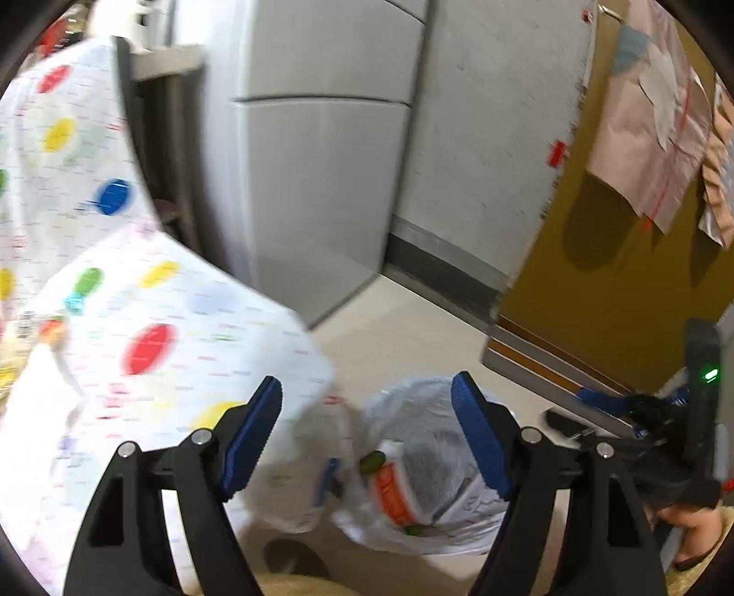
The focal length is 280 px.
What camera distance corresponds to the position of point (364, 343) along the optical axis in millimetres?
805

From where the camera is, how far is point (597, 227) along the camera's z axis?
0.52 meters

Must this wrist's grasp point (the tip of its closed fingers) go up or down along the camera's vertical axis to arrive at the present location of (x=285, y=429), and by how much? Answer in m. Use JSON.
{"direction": "down", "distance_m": 0.037}

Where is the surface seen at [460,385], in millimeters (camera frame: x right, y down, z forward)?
(37, 30, 106)

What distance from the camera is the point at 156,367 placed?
0.15 meters

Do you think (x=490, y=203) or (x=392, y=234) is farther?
(x=392, y=234)

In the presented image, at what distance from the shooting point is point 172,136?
0.35m

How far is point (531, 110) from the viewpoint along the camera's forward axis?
20.37 inches

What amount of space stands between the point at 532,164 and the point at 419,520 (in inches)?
33.37

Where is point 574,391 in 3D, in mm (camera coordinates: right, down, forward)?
(690, 275, 730)

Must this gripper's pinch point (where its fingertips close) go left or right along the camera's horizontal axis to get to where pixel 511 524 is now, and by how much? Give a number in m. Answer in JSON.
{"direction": "right", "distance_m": 0.032}

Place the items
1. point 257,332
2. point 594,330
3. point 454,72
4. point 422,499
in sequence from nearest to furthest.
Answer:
point 257,332 < point 422,499 < point 454,72 < point 594,330

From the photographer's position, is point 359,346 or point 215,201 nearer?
point 215,201

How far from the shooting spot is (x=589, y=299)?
2.111ft

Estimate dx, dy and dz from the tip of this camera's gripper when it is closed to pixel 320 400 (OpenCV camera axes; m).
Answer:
(-0.031, 0.027, 0.054)

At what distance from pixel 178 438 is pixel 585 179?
2.718ft

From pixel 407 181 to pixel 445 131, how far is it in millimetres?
220

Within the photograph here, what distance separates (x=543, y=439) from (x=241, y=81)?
1.599ft

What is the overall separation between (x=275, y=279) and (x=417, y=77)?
2.370 feet

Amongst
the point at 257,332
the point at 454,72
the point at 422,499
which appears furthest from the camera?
the point at 454,72

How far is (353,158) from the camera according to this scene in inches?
22.55

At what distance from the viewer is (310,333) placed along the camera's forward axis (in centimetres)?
80.4

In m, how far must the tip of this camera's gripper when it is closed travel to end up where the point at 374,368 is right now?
0.63

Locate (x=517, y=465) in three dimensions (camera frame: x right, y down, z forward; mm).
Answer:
(42, 44, 63)

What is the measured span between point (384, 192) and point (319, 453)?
73.0 centimetres

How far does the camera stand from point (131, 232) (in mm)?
260

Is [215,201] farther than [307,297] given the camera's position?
No
